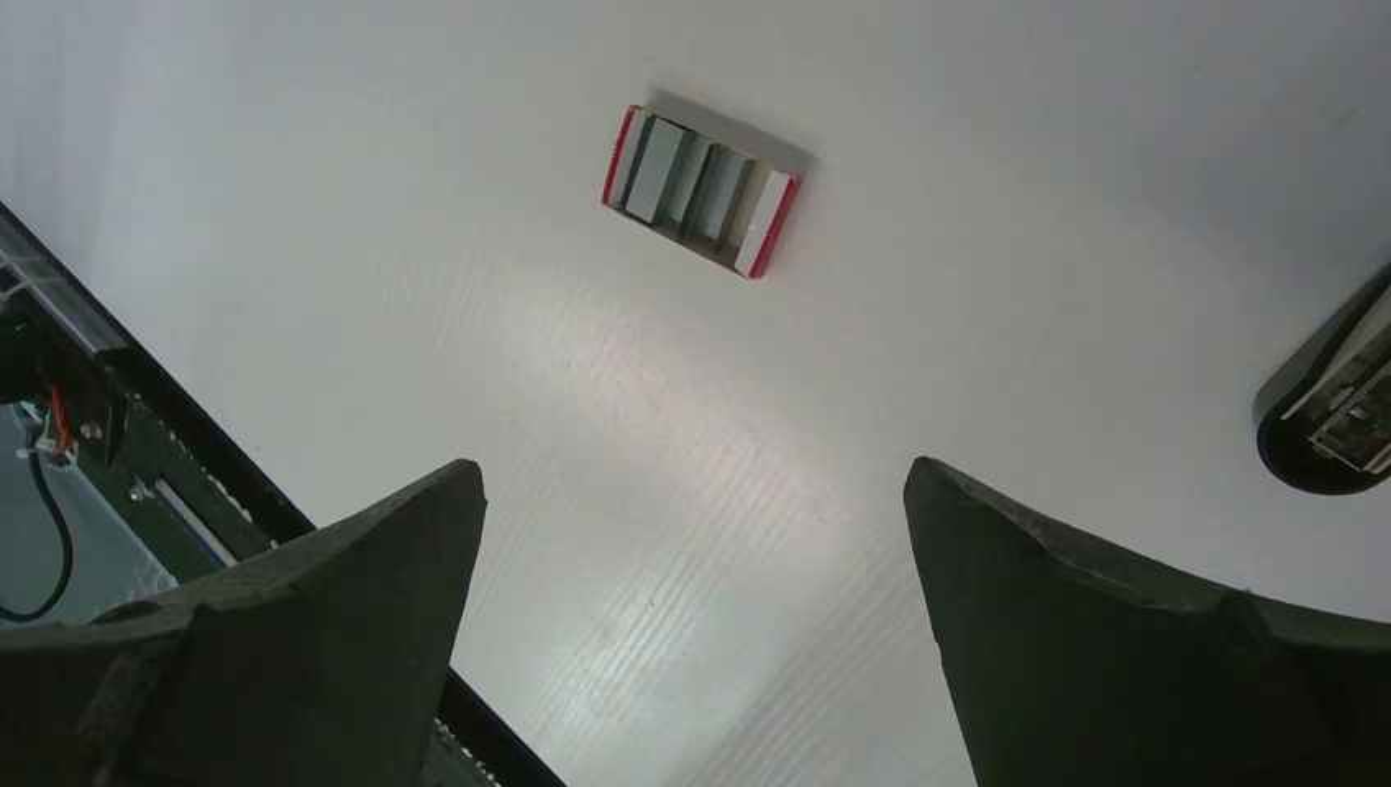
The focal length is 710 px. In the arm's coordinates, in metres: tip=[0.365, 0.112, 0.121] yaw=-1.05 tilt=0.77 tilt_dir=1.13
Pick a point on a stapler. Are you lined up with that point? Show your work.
Stapler: pixel (1314, 445)
Spot straight below the gripper: (850, 365)
Offset right in the picture ≈ 0.122 m
Offset up in the picture ≈ 0.000 m
Picture right, in the arm's axes = (cos(yaw), sin(yaw)) = (cos(-1.05), sin(-1.05)) = (0.498, -0.867)
Picture up, in the arm's axes = (-sin(yaw), cos(yaw)) = (0.867, 0.498)
Move = offset right × picture right + offset up × picture up = 0.122 × (0.498, -0.867) + 0.000 × (0.867, 0.498) = (0.061, -0.106) m
Goal = tip + move = (0.365, 0.112) + (0.061, -0.106) = (0.426, 0.006) m
Distance to move = √(0.061² + (-0.106)²) = 0.122 m
Lined up (within 0.02 m)? 0.122 ≥ 0.02, so no
